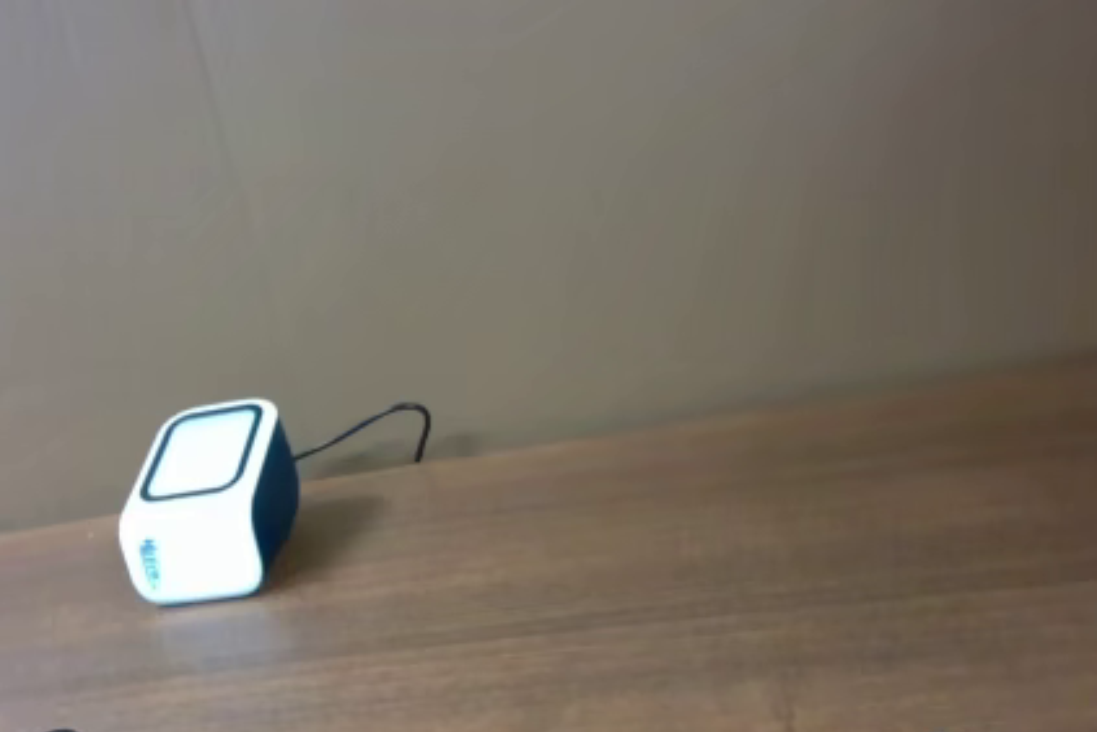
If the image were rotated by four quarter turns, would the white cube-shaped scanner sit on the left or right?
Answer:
Left.
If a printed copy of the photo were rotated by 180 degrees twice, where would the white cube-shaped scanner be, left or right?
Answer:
Left.
